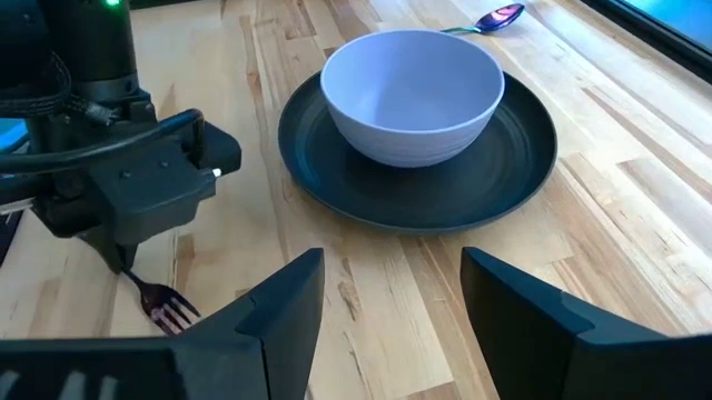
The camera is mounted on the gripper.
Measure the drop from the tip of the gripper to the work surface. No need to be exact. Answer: 16 centimeters
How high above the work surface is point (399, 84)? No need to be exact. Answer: 4 centimeters
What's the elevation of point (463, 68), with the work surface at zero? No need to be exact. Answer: 7 centimeters
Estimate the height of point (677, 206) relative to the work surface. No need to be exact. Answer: 0 centimeters
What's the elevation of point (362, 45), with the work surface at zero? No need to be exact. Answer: 8 centimeters
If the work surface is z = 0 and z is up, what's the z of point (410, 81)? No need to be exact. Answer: 4 centimeters
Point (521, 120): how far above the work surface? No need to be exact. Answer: 2 centimeters
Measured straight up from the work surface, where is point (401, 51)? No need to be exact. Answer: 7 centimeters
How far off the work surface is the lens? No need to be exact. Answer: 26 centimeters
